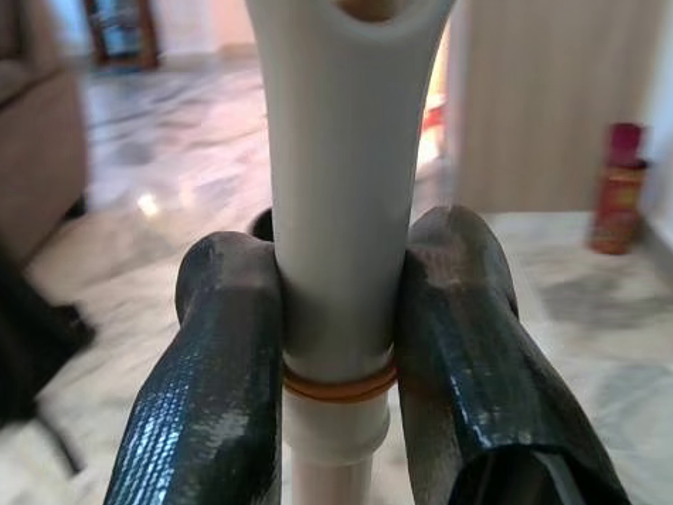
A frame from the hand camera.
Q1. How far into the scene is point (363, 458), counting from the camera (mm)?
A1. 127 mm.

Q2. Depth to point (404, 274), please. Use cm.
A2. 8.9 cm.

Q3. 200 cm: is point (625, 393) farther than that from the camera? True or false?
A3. False.

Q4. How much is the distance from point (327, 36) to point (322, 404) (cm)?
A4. 6.1 cm.

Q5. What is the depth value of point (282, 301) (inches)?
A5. 3.4 in.

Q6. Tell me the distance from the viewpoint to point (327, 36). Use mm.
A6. 61 mm.

